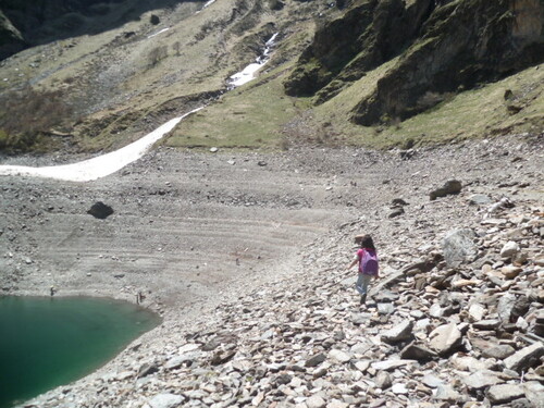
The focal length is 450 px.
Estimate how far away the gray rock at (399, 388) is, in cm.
826.6
